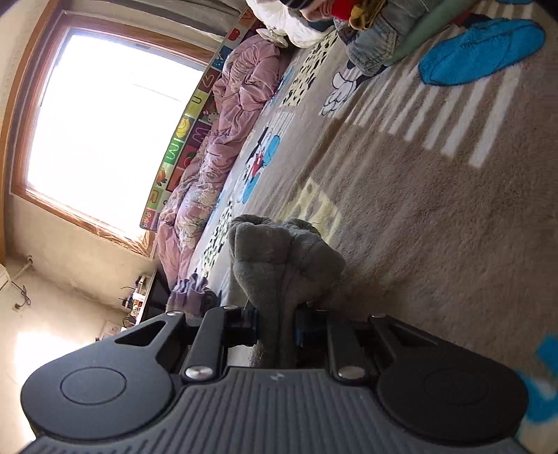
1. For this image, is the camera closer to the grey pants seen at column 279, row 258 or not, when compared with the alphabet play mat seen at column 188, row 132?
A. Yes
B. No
A
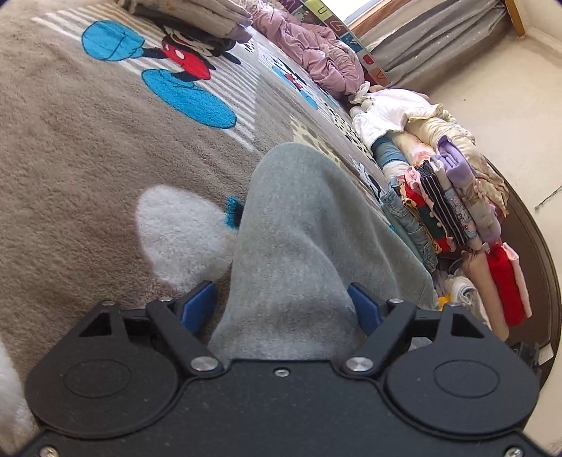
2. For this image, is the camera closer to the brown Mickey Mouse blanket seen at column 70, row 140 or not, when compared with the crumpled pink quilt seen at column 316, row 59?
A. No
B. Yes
B
